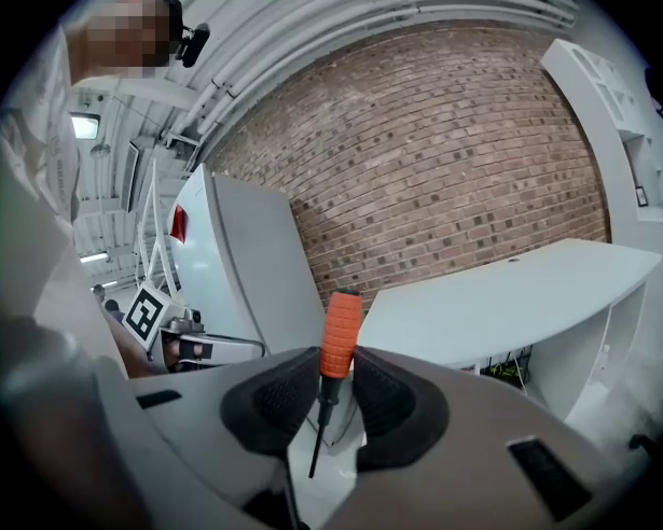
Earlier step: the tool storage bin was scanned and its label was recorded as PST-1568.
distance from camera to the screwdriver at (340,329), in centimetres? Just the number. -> 10.8
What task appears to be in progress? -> Picking up or moving a hand tool
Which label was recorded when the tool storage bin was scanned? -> The recorded label was PST-1568.
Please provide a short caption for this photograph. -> A gripper grasps a screwdriver with an orange handle in a white-furnished room with a brick wall.
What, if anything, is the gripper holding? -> An orange and black screwdriver
